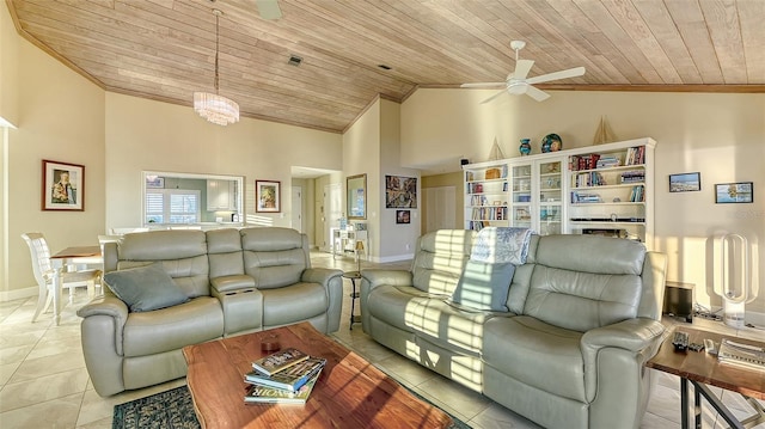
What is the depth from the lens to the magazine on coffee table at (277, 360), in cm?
166.4
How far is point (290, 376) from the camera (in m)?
1.518
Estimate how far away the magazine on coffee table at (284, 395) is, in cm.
142.1
